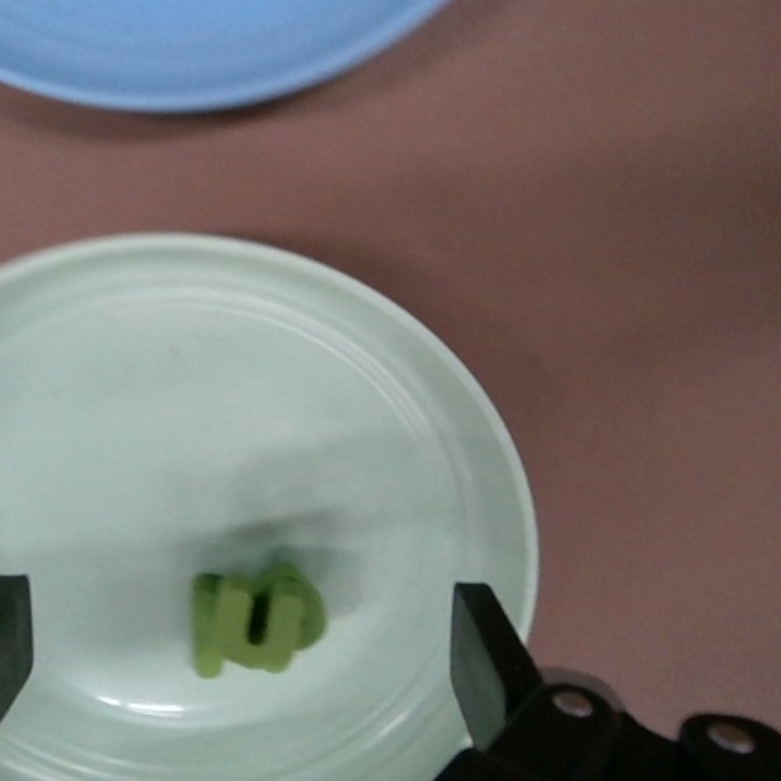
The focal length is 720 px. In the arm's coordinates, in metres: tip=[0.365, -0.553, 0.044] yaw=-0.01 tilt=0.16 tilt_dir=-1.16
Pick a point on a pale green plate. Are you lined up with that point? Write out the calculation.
Pale green plate: pixel (60, 431)
Spot straight below the gripper: (242, 522)
Offset right in the picture: about -0.049 m
Offset up in the picture: about 0.031 m
Picture right, in the arm's axes = (cos(yaw), sin(yaw)) = (cos(-0.01), sin(-0.01)) = (1.000, -0.010)
Picture up, in the arm's axes = (-sin(yaw), cos(yaw)) = (0.010, 1.000)
Move = offset right * picture right + offset up * picture up = -0.049 * (1.000, -0.010) + 0.031 * (0.010, 1.000) = (-0.049, 0.031) m
New position = tip + move = (0.365, -0.553) + (-0.049, 0.031) = (0.316, -0.522) m
Length of the move = sqrt((-0.049)^2 + 0.031^2) = 0.058 m
Lined up (within 0.02 m)? 0.058 >= 0.02, so no
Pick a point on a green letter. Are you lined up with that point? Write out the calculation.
Green letter: pixel (255, 619)
Spot straight below the gripper: (242, 522)
Offset right in the picture: about 0.003 m
Offset up in the picture: about -0.024 m
Picture right, in the arm's axes = (cos(yaw), sin(yaw)) = (cos(-0.01), sin(-0.01)) = (1.000, -0.010)
Picture up, in the arm's axes = (-sin(yaw), cos(yaw)) = (0.010, 1.000)
Move = offset right * picture right + offset up * picture up = 0.003 * (1.000, -0.010) + (-0.024) * (0.010, 1.000) = (0.003, -0.024) m
New position = tip + move = (0.365, -0.553) + (0.003, -0.024) = (0.368, -0.577) m
Length of the move = sqrt(0.003^2 + (-0.024)^2) = 0.024 m
Lined up (within 0.02 m)? 0.024 >= 0.02, so no
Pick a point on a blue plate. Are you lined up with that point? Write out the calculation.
Blue plate: pixel (152, 8)
Spot straight below the gripper: (242, 522)
Offset right in the picture: about -0.016 m
Offset up in the picture: about 0.137 m
Picture right, in the arm's axes = (cos(yaw), sin(yaw)) = (cos(-0.01), sin(-0.01)) = (1.000, -0.010)
Picture up, in the arm's axes = (-sin(yaw), cos(yaw)) = (0.010, 1.000)
Move = offset right * picture right + offset up * picture up = -0.016 * (1.000, -0.010) + 0.137 * (0.010, 1.000) = (-0.015, 0.137) m
New position = tip + move = (0.365, -0.553) + (-0.015, 0.137) = (0.350, -0.416) m
Length of the move = sqrt((-0.015)^2 + 0.137^2) = 0.138 m
Lined up (within 0.02 m)? 0.138 >= 0.02, so no
